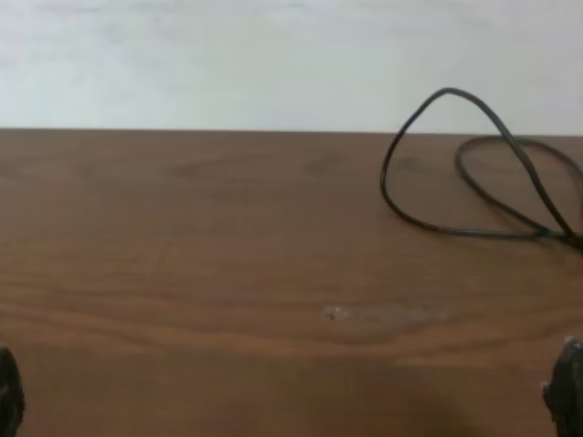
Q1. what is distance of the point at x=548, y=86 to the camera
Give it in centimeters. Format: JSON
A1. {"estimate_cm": 57.9}

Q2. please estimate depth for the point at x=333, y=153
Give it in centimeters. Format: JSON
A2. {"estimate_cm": 57.0}

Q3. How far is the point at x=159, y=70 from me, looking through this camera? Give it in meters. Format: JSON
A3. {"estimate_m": 0.596}

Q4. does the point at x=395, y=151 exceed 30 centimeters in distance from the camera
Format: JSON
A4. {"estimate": true}

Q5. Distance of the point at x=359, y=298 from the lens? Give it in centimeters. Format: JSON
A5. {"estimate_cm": 37.3}

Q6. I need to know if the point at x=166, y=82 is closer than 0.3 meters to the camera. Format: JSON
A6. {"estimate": false}

